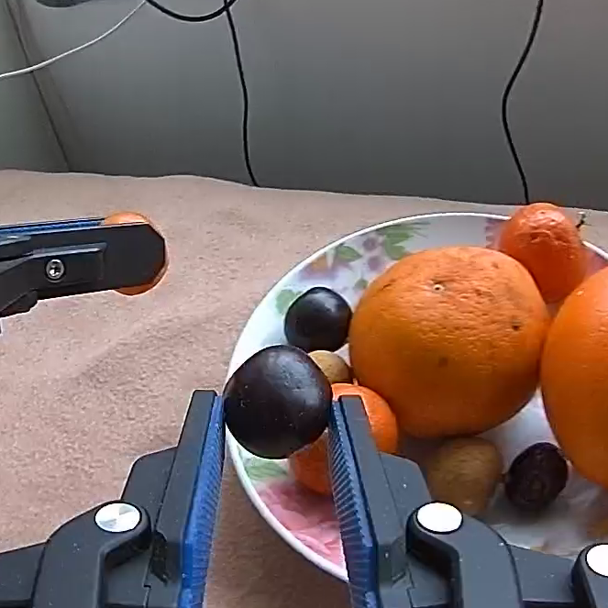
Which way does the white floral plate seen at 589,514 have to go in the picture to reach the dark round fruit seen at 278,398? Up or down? up
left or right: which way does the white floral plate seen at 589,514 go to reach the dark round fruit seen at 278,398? left
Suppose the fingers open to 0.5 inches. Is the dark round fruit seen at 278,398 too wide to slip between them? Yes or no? yes
